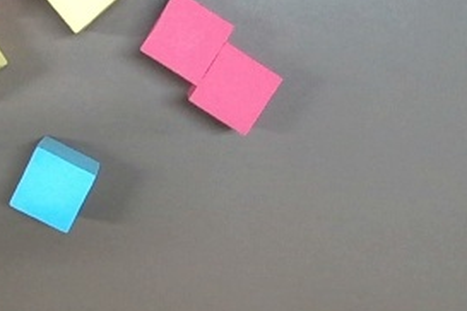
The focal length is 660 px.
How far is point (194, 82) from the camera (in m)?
0.593
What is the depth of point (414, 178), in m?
0.643
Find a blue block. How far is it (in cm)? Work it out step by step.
Location: (57, 183)
Endpoints: (38, 219), (73, 148)
Apparent size = √((73 − 38)² + (219 − 148)²) = 79 px
Real size ≈ 7.2 cm
Distance = focal length × real size ÷ apparent size = 660 × 7.2 ÷ 79 = 60.2 cm
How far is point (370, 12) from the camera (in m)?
0.613
